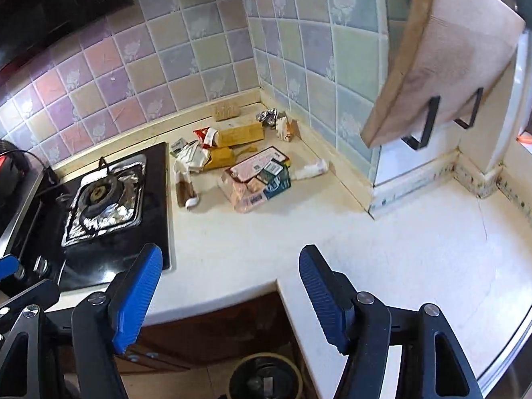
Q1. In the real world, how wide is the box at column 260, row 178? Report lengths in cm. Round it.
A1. 13 cm.

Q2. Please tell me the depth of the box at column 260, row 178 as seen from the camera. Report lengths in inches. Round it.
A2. 16 in.

